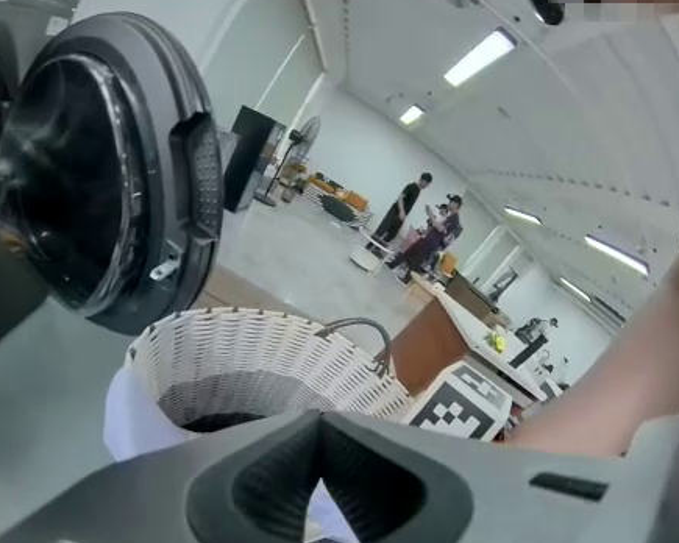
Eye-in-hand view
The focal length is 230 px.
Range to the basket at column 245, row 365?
0.36 m

